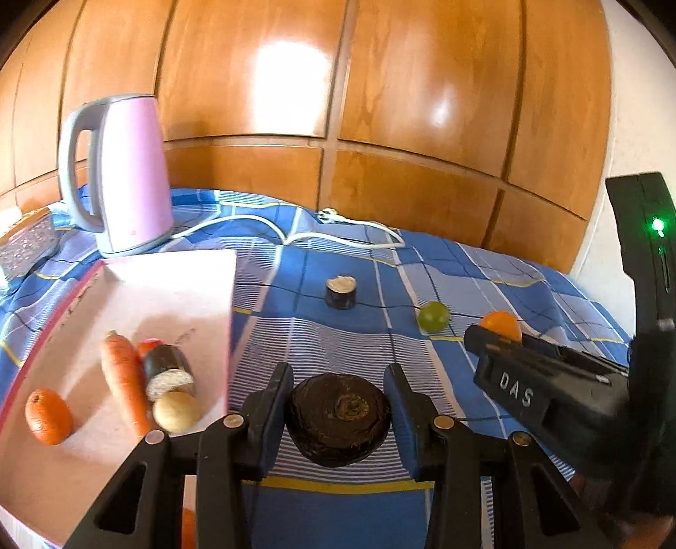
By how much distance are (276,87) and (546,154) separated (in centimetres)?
61.6

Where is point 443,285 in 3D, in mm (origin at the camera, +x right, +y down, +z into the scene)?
(150, 14, 363)

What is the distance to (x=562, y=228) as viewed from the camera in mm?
552

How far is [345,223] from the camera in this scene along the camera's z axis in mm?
516

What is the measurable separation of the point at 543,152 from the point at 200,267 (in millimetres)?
730

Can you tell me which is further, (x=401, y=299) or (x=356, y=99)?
(x=356, y=99)

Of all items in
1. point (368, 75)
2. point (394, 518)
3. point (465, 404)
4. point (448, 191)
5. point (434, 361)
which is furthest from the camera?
point (448, 191)

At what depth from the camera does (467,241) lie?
57.7 centimetres

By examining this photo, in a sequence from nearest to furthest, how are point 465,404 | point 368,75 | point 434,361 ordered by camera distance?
point 465,404
point 434,361
point 368,75

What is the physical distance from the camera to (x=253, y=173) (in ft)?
1.62

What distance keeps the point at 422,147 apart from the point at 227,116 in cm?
38.7

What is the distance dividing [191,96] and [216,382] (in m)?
0.54

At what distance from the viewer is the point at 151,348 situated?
143 millimetres

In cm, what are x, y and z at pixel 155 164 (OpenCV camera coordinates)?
(-26.5, -16.9, 30.6)

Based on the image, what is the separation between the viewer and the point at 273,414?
0.258ft

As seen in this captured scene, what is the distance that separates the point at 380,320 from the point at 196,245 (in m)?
0.29

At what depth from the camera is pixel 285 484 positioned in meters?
0.11

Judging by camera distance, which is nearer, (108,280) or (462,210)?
(108,280)

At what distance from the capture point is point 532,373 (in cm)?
7.1

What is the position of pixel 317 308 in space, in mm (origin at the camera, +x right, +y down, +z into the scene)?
(-21, 35, 279)

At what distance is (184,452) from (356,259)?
0.34 metres

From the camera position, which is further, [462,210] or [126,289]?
[462,210]

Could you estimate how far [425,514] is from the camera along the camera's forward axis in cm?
10.2
